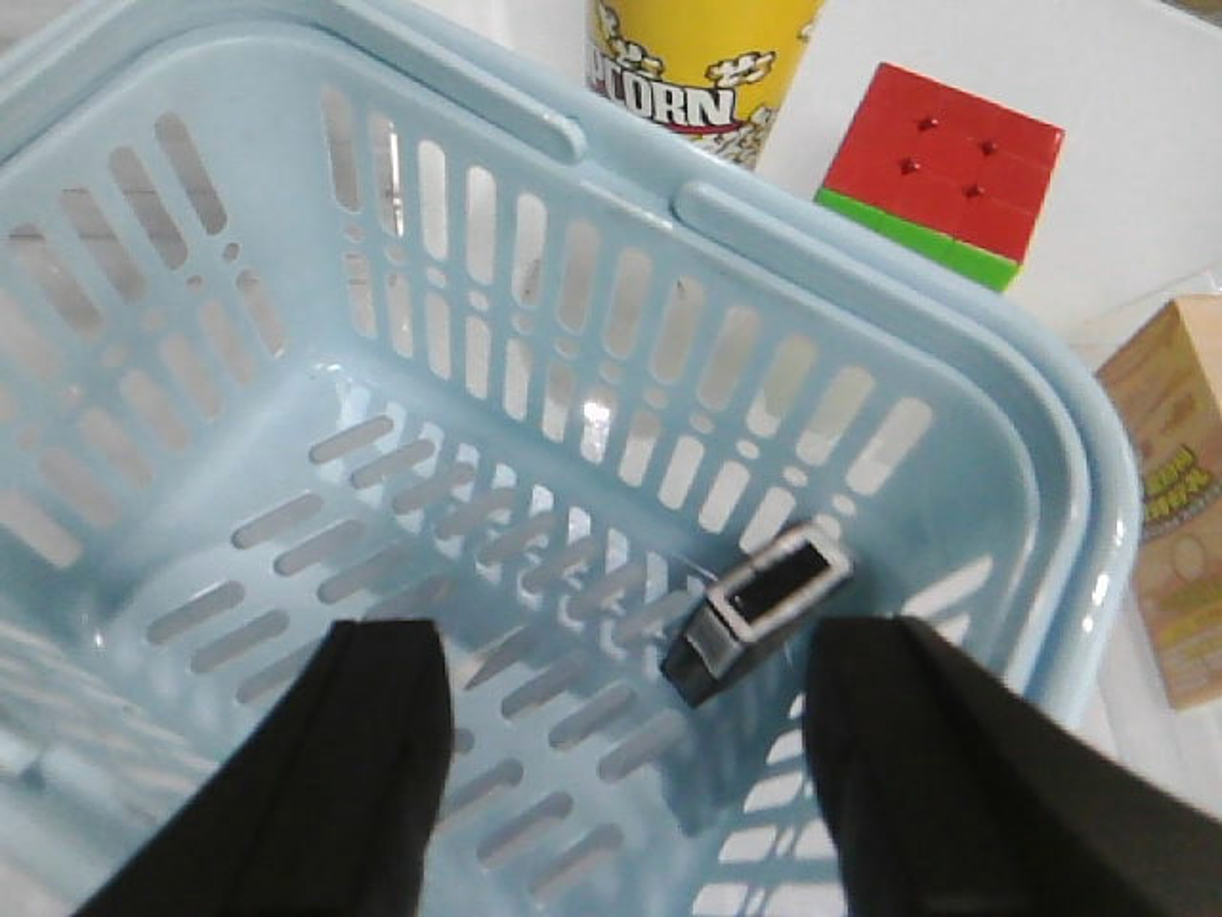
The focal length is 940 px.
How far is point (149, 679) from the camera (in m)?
0.36
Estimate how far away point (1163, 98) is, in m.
0.58
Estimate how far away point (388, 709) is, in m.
0.10
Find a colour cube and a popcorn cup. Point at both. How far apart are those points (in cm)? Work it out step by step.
Colour cube: pixel (944, 170), depth: about 40.4 cm
Popcorn cup: pixel (701, 67), depth: about 38.9 cm
Gap in the image plane: about 11.2 cm
Depth gap = 40.4 - 38.9 = 1.5 cm
Total distance = sqrt(gap in the image plane^2 + depth gap^2) = sqrt(11.2^2 + 1.5^2) = 11.3 cm
